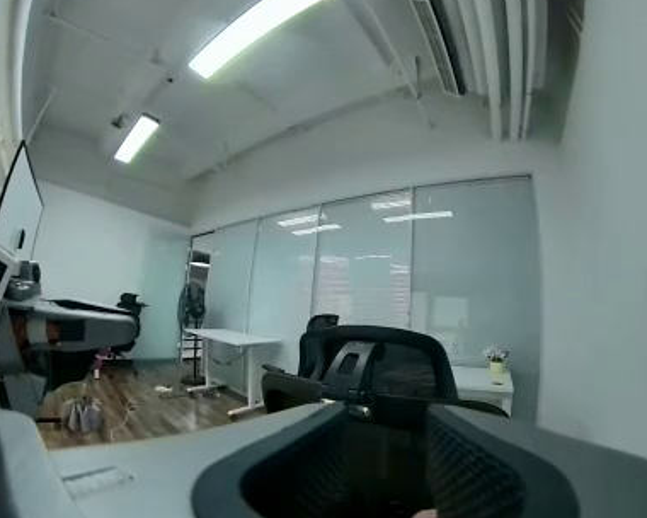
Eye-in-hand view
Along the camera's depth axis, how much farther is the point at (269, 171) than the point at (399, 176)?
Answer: roughly 1.49 m
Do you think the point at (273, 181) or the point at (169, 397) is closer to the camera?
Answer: the point at (169, 397)
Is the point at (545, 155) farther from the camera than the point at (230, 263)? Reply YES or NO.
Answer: NO
